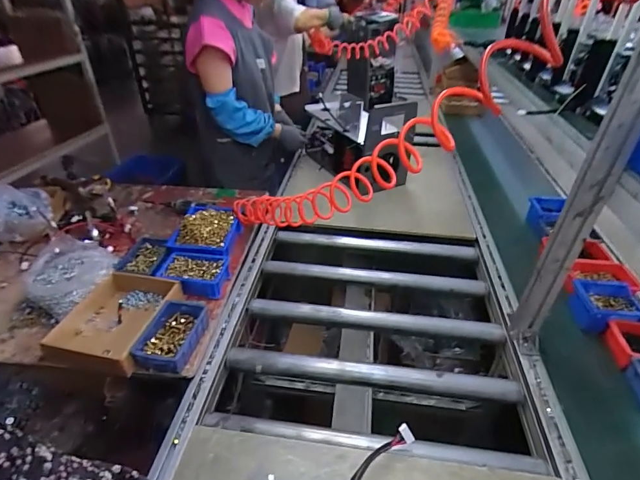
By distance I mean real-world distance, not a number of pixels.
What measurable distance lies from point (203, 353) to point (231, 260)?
0.269 meters

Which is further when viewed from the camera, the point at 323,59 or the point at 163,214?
the point at 323,59

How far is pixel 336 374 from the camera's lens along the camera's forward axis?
78.5 centimetres

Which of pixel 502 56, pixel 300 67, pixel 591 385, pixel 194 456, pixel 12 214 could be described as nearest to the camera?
pixel 194 456

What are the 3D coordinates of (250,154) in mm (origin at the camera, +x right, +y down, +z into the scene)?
(-288, -352, 1564)

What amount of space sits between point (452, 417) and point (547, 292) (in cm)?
44.4

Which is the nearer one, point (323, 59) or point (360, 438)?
point (360, 438)

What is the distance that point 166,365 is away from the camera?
70.3 cm

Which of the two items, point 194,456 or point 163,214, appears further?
point 163,214

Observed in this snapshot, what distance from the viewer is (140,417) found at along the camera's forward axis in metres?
1.134

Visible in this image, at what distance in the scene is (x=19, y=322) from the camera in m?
0.813

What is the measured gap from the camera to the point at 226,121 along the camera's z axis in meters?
1.315

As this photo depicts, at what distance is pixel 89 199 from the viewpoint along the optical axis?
1.198 m

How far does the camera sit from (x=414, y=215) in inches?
54.56

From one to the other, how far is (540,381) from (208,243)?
78.3 cm

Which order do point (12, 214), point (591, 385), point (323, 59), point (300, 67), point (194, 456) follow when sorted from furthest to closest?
1. point (323, 59)
2. point (300, 67)
3. point (12, 214)
4. point (591, 385)
5. point (194, 456)

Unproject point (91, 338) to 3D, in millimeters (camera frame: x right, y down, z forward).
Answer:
(-469, 201, 777)

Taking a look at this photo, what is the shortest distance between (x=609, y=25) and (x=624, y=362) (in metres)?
0.665

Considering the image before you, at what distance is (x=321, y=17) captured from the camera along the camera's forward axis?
5.510ft

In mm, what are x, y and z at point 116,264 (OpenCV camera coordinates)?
(-496, 60, 923)

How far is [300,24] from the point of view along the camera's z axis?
5.439 ft

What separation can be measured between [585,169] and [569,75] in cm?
37.4

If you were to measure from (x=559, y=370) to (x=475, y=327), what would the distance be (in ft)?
0.582
